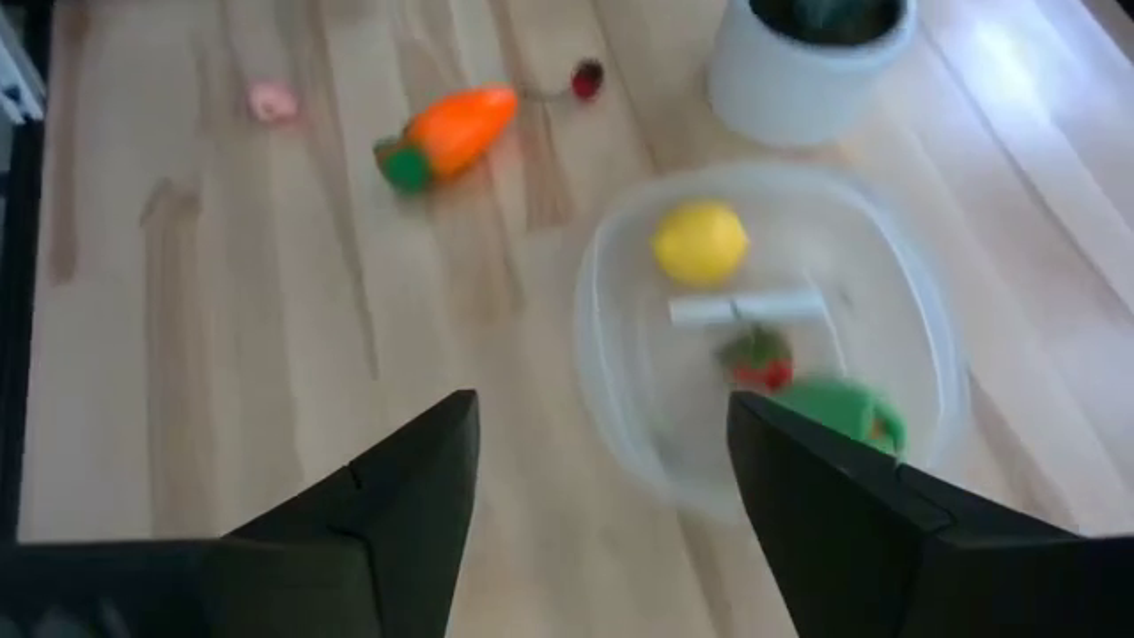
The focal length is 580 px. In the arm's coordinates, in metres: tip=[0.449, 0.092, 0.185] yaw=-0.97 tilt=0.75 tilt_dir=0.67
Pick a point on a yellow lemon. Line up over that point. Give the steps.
Yellow lemon: at (699, 238)
Where the gripper would land: (608, 500)
Error right in the image ≈ 0.048 m
Error up in the image ≈ 0.119 m
Image right, in the arm's axes = (cos(yaw), sin(yaw)) = (cos(-0.97), sin(-0.97)) = (0.565, -0.825)
Image up, in the arm's axes = (-sin(yaw), cos(yaw)) = (0.825, 0.565)
Move = error right × image right + error up × image up = 0.048 × (0.565, -0.825) + 0.119 × (0.825, 0.565) = (0.125, 0.028) m
Goal = tip + move = (0.449, 0.092) + (0.125, 0.028) = (0.574, 0.120) m
Length of the move = √(0.125² + 0.028²) = 0.128 m
Already lined up (within 0.02 m)? 0.128 ≥ 0.02, so no
